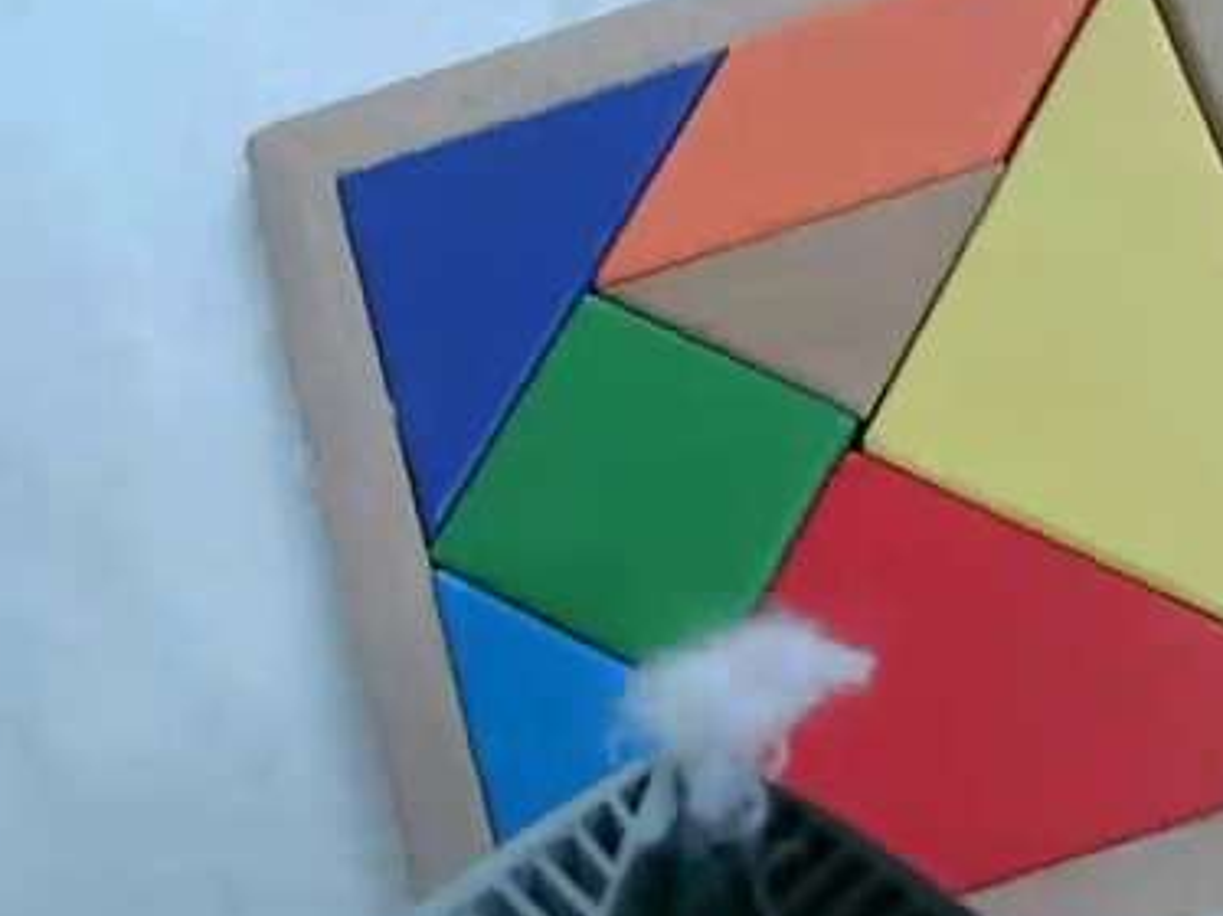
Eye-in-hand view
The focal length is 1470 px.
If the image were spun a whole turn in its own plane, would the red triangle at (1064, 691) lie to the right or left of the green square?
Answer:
right
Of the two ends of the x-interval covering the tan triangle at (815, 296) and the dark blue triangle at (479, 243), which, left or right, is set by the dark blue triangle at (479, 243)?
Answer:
left
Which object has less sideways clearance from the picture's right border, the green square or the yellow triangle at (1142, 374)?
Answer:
the yellow triangle
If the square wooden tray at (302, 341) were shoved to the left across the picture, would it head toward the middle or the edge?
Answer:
the edge
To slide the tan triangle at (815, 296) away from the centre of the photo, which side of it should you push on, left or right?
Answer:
left
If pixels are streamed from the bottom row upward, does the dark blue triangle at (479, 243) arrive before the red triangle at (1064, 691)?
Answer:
no
